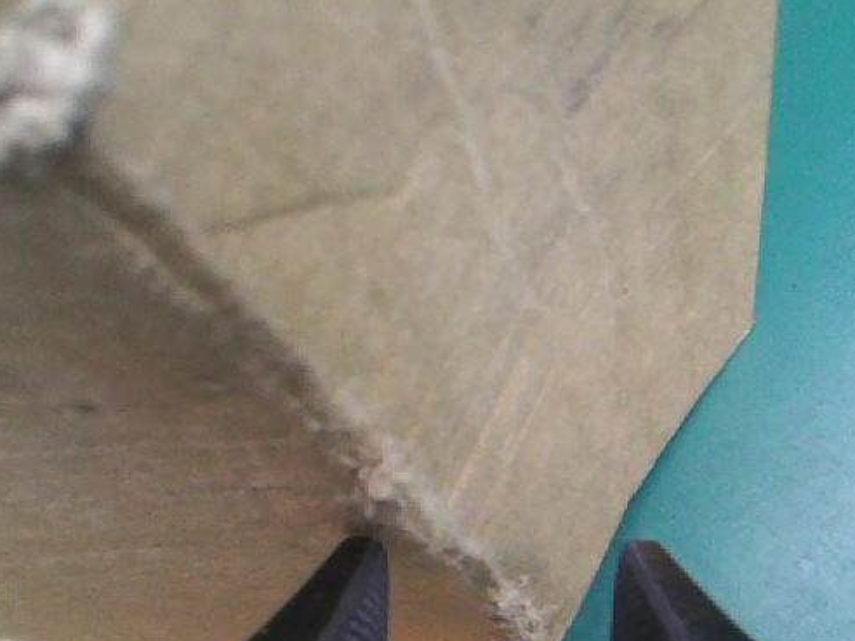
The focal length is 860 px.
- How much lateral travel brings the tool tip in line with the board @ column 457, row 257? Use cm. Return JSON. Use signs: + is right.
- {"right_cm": -0.5}
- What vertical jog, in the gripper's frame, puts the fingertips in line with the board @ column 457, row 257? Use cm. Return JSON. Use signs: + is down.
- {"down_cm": -4.9}
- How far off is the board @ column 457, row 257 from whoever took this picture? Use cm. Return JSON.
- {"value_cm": 10.6}
